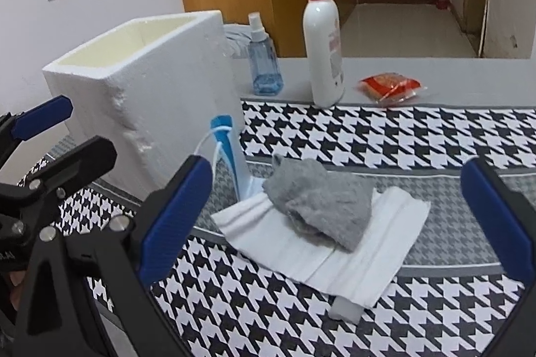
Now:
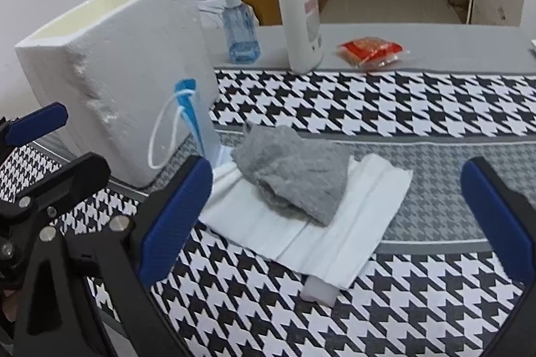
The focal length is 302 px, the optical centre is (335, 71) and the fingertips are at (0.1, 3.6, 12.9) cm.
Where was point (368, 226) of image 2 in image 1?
[390, 252]
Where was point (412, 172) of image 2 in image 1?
[430, 203]
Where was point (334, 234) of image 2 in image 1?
[359, 259]
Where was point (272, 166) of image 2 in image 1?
[301, 197]
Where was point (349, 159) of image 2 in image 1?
[372, 191]
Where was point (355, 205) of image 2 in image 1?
[378, 233]
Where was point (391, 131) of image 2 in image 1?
[410, 165]
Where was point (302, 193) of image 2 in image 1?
[331, 222]
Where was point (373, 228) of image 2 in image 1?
[394, 254]
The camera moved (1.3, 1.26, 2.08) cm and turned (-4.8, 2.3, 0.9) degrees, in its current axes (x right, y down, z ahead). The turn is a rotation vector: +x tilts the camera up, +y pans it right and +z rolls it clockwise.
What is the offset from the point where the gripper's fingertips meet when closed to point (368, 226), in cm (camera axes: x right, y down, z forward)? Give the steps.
Same point in image 1: (390, 252)
Lens distortion: too large to triangulate
Depth ≈ 19.2 cm
Right of the camera ≈ 2.3 cm
Down from the camera ≈ 10.9 cm
Offset = (right, down, depth) − fingertips = (2.3, 10.9, 19.2) − (0.1, 3.6, 12.9) = (2.2, 7.3, 6.3) cm
Between the fingers? no
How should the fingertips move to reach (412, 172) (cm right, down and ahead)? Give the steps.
Same point in image 1: (430, 203)
Lens distortion: too large to triangulate
Depth ≈ 23.4 cm
Right of the camera ≈ 6.3 cm
Down from the camera ≈ 8.3 cm
Offset = (right, down, depth) − fingertips = (6.3, 8.3, 23.4) − (0.1, 3.6, 12.9) = (6.2, 4.7, 10.5) cm
Between the fingers? no
